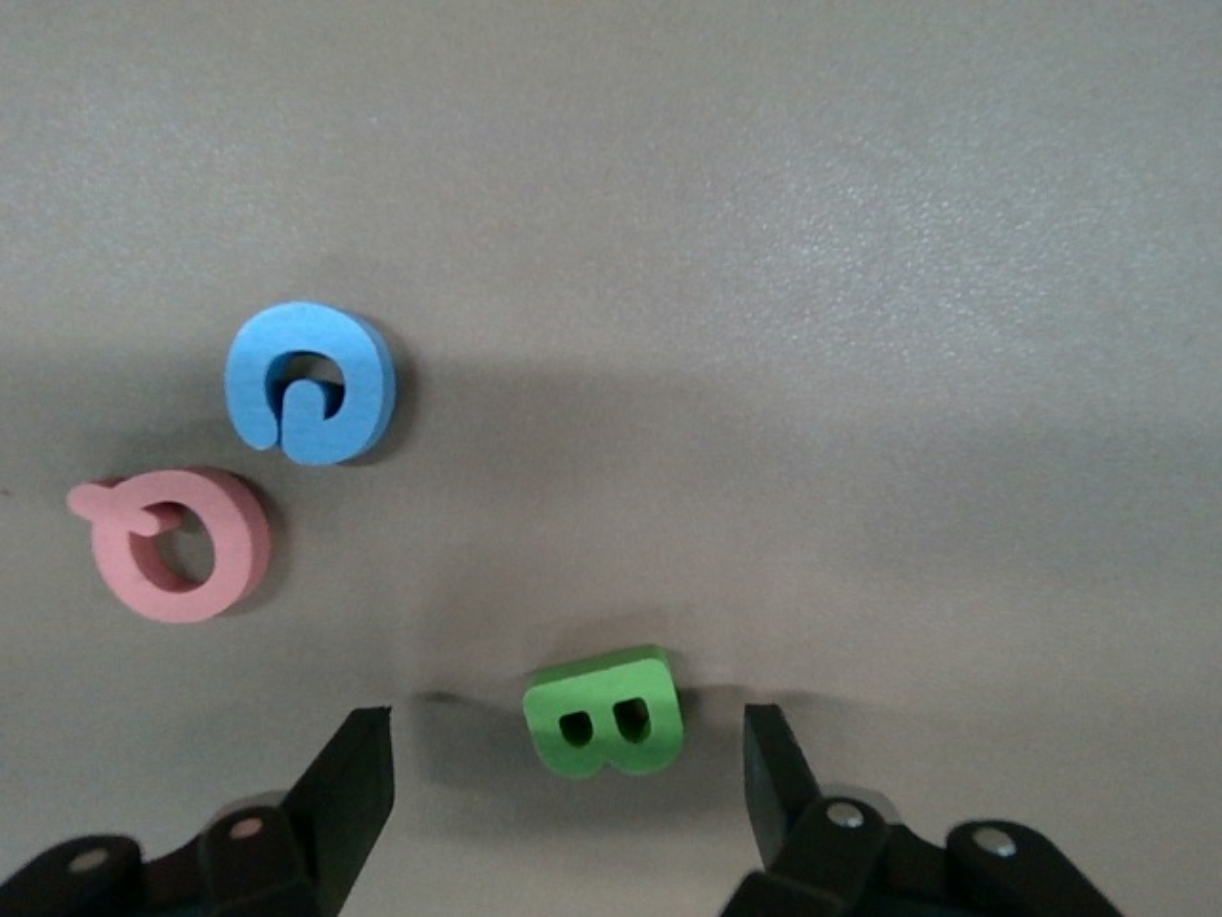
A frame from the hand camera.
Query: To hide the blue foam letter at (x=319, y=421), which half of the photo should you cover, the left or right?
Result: left
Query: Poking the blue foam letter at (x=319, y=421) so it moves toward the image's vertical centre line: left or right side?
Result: left
